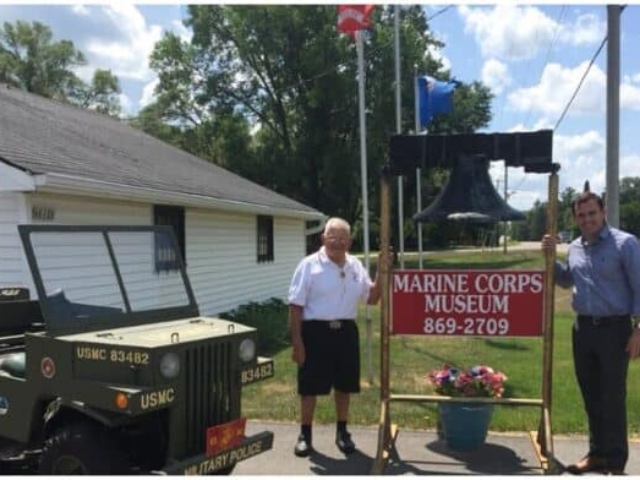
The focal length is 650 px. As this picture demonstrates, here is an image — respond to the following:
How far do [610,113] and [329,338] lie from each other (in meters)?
7.99

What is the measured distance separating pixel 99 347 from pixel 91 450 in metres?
0.53

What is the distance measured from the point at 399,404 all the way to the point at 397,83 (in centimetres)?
687

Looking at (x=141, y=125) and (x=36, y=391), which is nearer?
(x=36, y=391)

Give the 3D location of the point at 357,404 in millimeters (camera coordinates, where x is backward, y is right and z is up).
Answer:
(-6319, 367, -1589)

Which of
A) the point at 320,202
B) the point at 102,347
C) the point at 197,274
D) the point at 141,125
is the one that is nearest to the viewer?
the point at 102,347

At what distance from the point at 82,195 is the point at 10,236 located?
0.99m

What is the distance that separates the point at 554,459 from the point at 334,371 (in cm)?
164

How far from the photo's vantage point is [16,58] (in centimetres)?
3835

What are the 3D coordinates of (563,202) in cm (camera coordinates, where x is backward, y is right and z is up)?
(-6313, 2361, 362)

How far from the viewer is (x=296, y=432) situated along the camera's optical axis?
18.0 feet

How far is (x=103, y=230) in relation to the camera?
14.3ft

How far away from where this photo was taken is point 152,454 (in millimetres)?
3770

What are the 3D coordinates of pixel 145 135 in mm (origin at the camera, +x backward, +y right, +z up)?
(-17231, -4582, 2741)

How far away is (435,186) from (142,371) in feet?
110

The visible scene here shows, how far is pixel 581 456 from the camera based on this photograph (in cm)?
481

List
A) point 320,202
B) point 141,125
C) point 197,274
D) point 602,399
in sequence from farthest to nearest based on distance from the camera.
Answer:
point 141,125
point 320,202
point 197,274
point 602,399

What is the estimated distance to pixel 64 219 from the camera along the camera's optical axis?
7909mm

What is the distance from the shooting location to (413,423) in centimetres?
575

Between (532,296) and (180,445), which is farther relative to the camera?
(532,296)

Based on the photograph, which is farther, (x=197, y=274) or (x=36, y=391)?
(x=197, y=274)

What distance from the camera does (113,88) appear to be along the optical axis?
42185mm

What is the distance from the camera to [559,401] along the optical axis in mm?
6389
